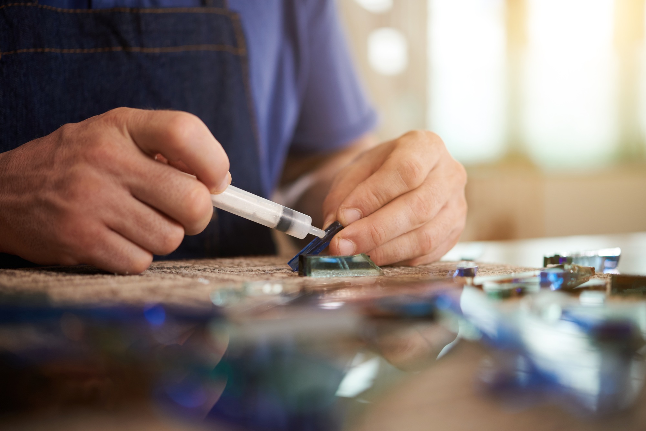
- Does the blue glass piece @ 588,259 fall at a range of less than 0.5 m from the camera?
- yes
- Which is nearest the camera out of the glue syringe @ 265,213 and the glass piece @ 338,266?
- the glass piece
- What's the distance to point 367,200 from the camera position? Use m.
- approx. 0.333 m
